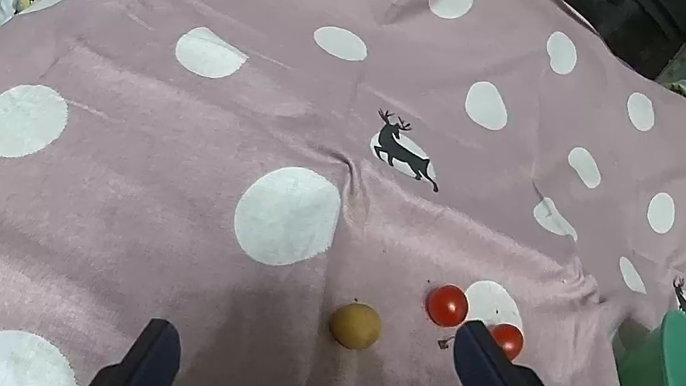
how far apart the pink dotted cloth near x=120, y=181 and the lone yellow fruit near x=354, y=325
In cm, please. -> about 16.2 cm
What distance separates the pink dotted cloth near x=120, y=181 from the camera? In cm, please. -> about 22.5 cm
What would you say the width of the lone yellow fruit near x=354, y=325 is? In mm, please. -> about 29 mm
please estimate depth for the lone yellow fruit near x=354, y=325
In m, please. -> about 0.218 m
